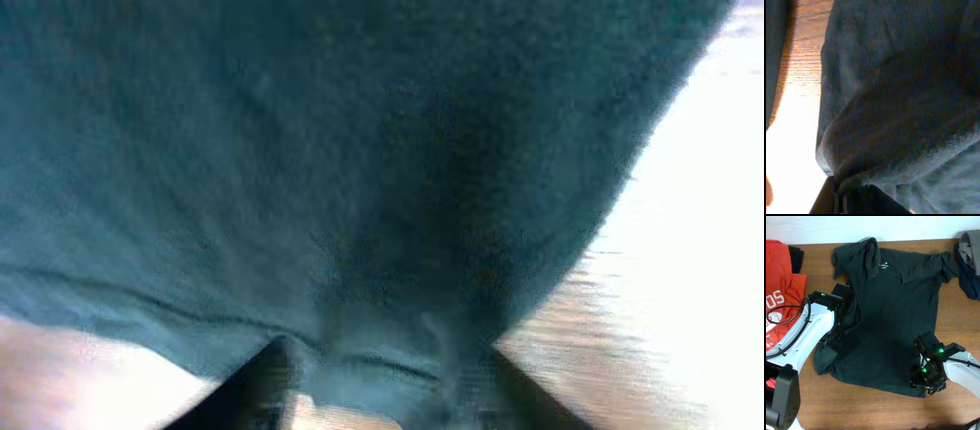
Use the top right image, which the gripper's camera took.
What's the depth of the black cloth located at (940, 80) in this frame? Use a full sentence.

The distance from the camera to the black cloth located at (940, 80) is 0.156m.

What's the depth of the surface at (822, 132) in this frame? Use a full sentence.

The distance from the camera to the surface at (822, 132) is 0.188m.

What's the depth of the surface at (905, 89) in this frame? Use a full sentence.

The distance from the camera to the surface at (905, 89) is 0.157m.

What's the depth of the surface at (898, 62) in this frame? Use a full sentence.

The distance from the camera to the surface at (898, 62) is 0.157m.

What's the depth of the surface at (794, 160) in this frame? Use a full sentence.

The distance from the camera to the surface at (794, 160) is 0.213m.

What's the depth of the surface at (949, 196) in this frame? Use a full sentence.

The distance from the camera to the surface at (949, 196) is 0.192m.

